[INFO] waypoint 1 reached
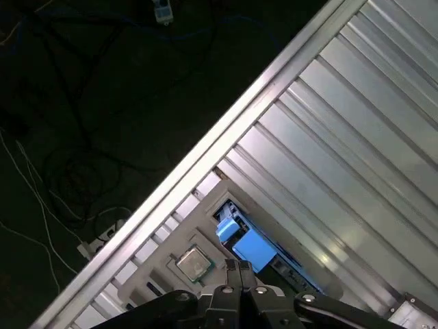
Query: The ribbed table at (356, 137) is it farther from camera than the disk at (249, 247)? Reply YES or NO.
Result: YES.
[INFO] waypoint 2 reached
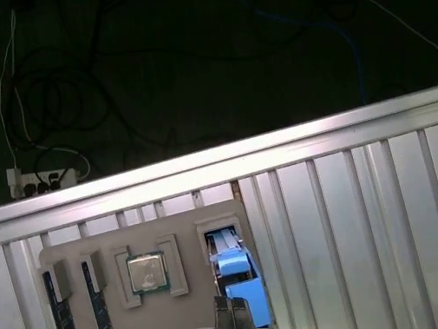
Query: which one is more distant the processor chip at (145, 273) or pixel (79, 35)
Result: Pixel (79, 35) is the farther one.
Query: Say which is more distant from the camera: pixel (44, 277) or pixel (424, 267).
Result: Pixel (424, 267) is more distant.
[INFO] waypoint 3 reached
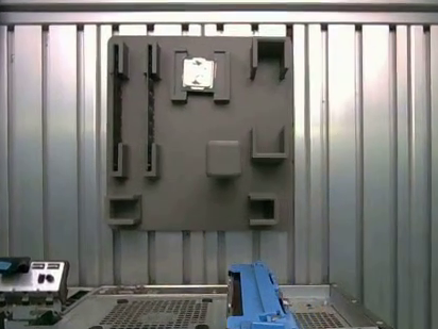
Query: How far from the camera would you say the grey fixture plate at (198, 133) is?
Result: I'd estimate 47.4cm.
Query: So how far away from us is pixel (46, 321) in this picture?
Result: Close to 34.7cm.
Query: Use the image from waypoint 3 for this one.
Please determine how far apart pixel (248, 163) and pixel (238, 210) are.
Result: Roughly 5.3cm.
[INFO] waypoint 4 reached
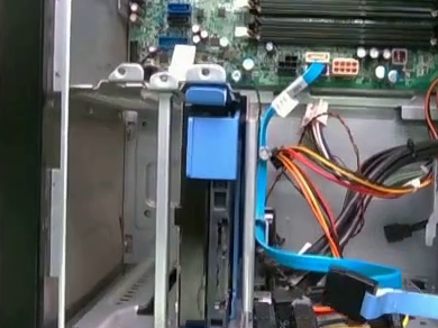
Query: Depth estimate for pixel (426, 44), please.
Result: Roughly 30.9cm.
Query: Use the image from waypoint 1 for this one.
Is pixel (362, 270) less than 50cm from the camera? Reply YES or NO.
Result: YES.
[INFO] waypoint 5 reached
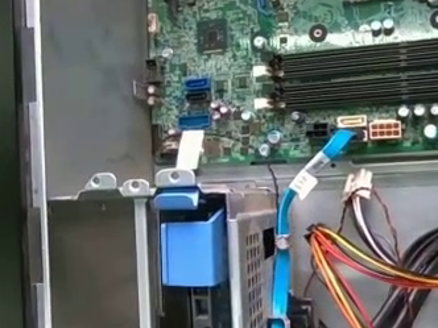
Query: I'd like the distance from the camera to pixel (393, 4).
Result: The camera is 32.6cm from pixel (393, 4).
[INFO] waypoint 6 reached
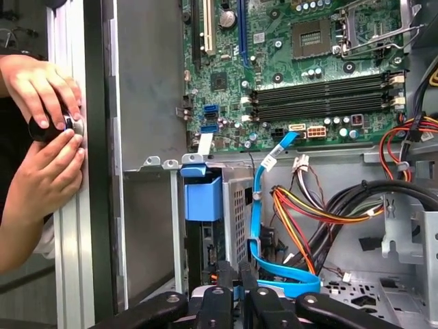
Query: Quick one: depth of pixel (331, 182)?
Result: Somewhere near 30.1cm.
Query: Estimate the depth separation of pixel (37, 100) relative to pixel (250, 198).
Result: About 12.6cm.
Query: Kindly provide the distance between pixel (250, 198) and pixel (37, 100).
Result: They're about 34.7cm apart.
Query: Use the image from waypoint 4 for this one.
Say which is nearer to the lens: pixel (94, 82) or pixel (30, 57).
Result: Pixel (30, 57), I think.
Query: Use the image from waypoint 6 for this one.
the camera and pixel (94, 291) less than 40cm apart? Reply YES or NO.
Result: YES.
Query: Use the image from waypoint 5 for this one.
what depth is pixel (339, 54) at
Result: Close to 33.0cm.
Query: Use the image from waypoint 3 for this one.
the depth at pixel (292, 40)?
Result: Approximately 49.0cm.
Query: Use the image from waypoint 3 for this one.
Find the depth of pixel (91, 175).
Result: Looks like 48.4cm.
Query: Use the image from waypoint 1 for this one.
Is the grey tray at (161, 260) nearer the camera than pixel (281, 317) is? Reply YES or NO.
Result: NO.
